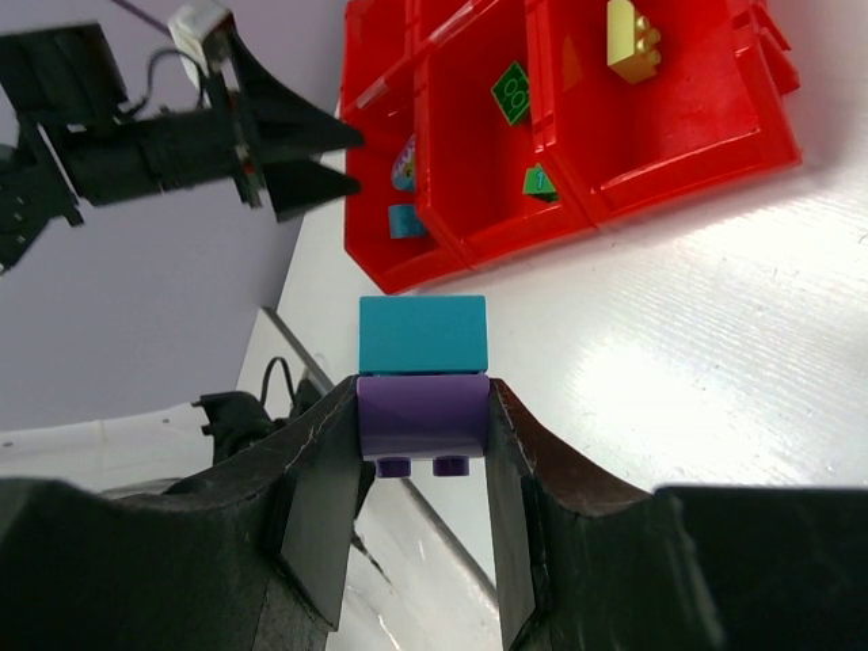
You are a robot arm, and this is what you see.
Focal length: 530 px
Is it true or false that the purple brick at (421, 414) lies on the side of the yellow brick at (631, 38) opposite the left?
false
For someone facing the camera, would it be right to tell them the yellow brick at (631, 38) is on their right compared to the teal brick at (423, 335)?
no
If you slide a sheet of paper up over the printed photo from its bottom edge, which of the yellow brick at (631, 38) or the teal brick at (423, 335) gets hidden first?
the teal brick
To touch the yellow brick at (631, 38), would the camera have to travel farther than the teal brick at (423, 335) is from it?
yes
